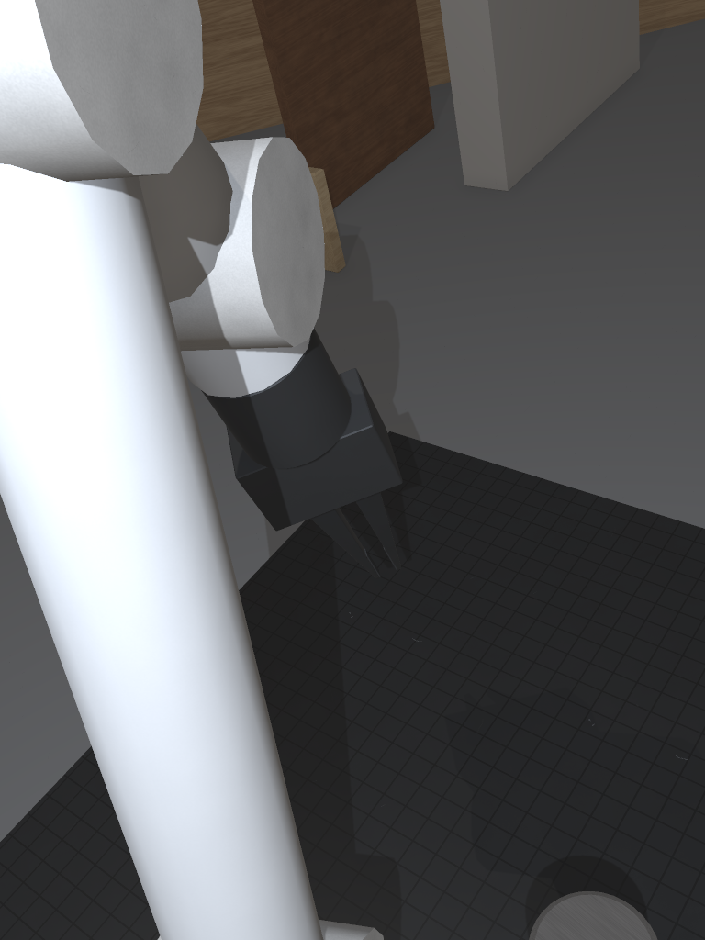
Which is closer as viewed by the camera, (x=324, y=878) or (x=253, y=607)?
(x=324, y=878)

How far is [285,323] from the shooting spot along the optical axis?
459 mm

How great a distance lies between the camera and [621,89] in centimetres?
330.8

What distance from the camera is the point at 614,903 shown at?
22.73 inches

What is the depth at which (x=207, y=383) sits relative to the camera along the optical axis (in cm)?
51.3

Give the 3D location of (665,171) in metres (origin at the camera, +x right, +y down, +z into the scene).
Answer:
(0.889, -0.850, 2.833)

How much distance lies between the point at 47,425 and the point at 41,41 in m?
0.119

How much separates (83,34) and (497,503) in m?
0.788

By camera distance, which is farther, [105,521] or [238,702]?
[238,702]

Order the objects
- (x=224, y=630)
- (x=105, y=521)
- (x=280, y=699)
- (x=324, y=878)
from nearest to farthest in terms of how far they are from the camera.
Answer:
1. (x=105, y=521)
2. (x=224, y=630)
3. (x=324, y=878)
4. (x=280, y=699)

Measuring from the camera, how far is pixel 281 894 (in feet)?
1.458

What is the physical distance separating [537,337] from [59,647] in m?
2.086

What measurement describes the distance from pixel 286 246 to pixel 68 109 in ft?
0.691

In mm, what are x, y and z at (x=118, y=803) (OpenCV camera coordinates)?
(-97, 138, 413)

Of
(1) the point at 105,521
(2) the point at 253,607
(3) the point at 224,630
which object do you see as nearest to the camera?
(1) the point at 105,521

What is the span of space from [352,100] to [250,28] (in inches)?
28.12

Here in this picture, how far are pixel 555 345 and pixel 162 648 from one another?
205.7 centimetres

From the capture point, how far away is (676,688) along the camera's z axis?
0.802 m

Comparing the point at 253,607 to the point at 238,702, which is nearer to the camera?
the point at 238,702

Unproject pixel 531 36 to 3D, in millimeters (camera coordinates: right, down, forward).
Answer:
(500, -1215, 2790)

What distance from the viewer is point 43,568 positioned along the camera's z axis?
349mm

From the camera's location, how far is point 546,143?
9.934 feet

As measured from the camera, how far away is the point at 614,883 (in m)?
0.696
